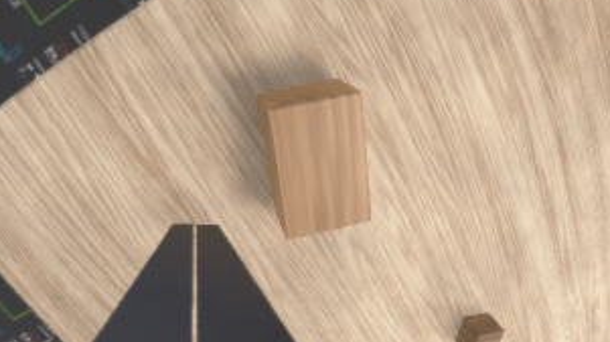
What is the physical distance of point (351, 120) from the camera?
220mm

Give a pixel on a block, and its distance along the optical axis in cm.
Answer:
[317, 156], 22.2 cm

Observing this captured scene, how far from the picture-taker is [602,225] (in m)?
0.344

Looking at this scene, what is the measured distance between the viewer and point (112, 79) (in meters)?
0.220

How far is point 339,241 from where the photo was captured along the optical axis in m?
0.284

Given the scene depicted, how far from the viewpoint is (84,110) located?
222mm

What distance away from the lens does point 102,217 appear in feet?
0.801

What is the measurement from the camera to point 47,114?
0.714 feet

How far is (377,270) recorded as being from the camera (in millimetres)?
298

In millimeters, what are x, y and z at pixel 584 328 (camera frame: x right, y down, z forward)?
(266, 145, 388)

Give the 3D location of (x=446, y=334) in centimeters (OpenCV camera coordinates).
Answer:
(10.9, 12.0, 33.7)

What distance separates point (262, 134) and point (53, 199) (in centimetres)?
11.8
